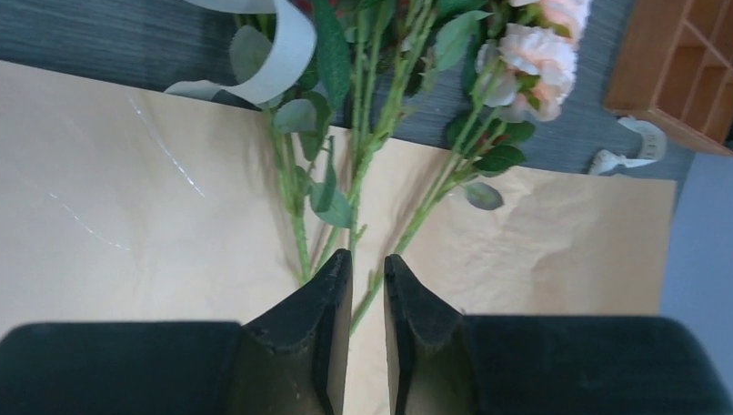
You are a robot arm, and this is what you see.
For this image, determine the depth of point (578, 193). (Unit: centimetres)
about 32.9 cm
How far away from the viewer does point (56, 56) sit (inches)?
about 6.5 in
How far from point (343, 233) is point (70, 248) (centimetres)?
about 14.8 cm
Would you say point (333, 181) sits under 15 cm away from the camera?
no
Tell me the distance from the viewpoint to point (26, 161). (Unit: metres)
about 0.166 m
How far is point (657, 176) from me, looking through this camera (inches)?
about 21.9 in
